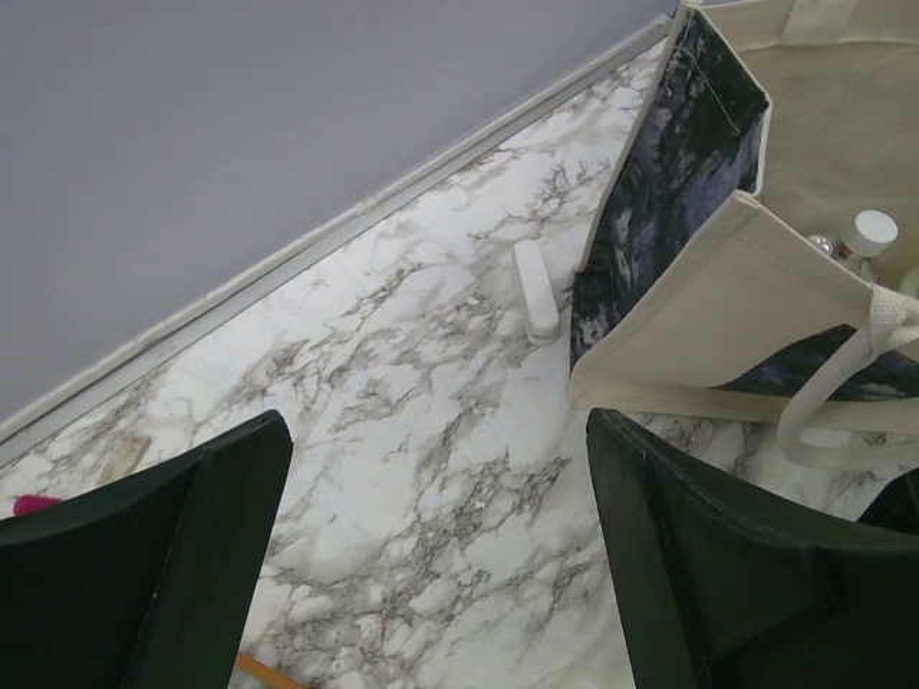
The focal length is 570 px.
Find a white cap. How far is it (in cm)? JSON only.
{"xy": [869, 236], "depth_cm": 40.8}
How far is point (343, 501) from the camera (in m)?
0.492
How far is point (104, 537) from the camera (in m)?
0.073
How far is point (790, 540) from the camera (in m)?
0.064
